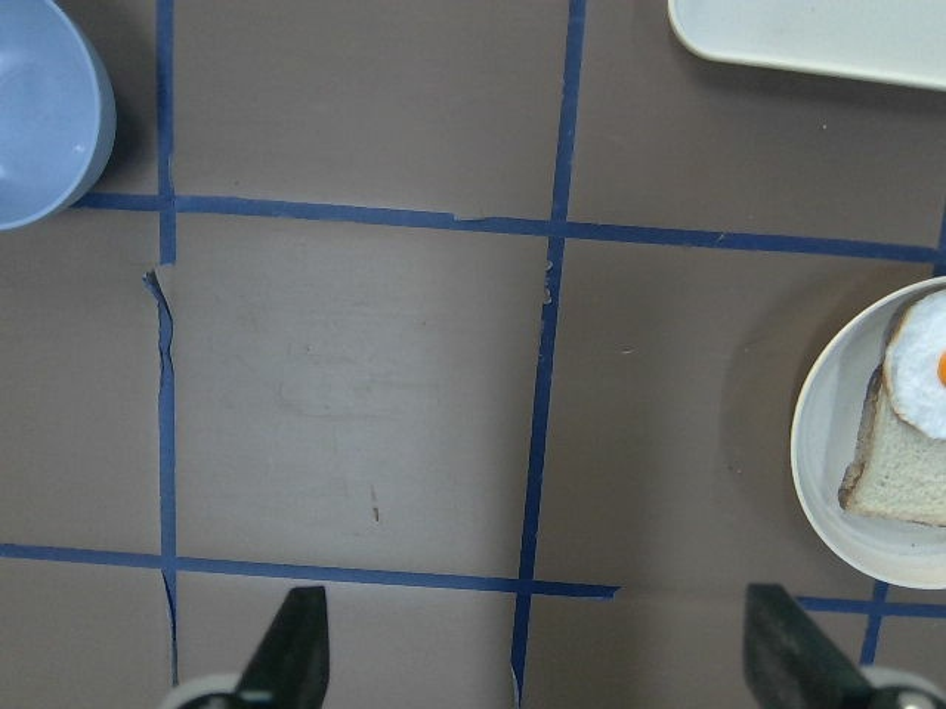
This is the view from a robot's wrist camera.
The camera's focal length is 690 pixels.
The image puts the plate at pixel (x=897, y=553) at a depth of 447mm.
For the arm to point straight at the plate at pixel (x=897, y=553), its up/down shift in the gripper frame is 103mm down.
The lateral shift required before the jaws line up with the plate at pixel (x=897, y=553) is 261mm right.
